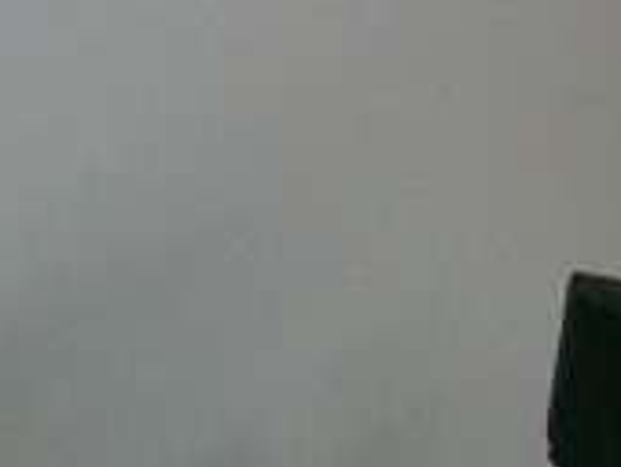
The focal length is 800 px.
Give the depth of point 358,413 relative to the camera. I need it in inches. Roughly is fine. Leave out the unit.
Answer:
6
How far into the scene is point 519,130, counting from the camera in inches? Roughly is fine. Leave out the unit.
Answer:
8
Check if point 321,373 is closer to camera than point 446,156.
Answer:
yes
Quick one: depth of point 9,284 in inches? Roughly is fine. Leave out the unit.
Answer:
7
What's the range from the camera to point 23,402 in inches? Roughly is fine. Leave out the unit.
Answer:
6
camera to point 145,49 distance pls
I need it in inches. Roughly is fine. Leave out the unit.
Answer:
9
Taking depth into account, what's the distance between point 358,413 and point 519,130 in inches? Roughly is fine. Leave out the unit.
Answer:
4
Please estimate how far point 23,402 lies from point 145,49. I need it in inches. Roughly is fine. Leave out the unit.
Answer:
4
